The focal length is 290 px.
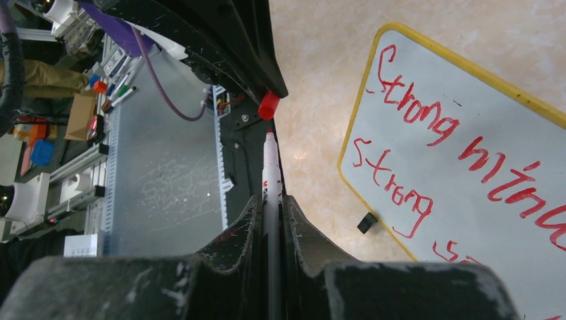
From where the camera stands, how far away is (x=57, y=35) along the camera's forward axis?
1.236m

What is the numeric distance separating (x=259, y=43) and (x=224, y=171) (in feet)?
1.203

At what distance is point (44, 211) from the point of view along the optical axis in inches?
32.40

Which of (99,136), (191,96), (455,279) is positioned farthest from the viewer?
(99,136)

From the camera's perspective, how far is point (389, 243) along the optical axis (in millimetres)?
364

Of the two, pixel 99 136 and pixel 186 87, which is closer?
pixel 186 87

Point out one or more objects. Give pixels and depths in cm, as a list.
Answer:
- white marker [269,167]: 15.8 cm

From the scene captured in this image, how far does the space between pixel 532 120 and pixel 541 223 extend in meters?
0.072

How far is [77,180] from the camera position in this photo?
2.623 ft

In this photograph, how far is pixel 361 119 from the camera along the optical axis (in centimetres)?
31.9

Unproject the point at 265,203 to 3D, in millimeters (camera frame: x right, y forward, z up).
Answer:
(-8, 130, -18)

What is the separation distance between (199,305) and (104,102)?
1018mm

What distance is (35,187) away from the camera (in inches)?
32.96

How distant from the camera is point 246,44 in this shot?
167 mm

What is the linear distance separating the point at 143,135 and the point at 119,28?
29.7 centimetres

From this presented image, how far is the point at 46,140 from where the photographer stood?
3.033m

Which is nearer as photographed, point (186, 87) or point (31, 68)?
point (186, 87)

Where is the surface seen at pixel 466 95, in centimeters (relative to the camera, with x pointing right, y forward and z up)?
(13.4, 20.8, 4.9)
